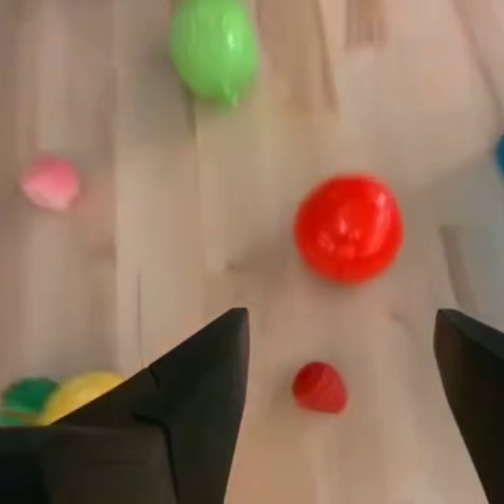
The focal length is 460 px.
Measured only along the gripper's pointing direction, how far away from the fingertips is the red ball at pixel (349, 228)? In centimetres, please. 10.3 cm
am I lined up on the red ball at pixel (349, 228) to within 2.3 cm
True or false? true
